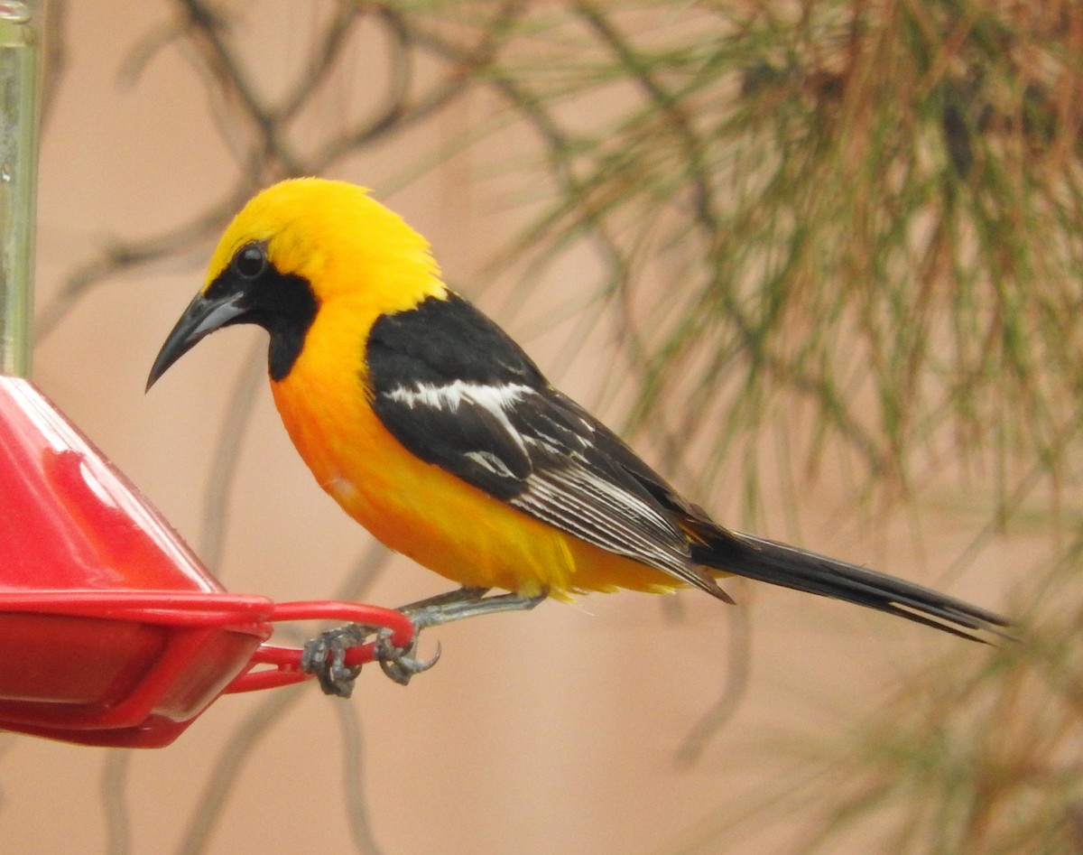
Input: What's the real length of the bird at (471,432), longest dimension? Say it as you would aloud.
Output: one hundred eighty millimetres
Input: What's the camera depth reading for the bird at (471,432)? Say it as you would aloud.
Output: four hundred eighty-four millimetres
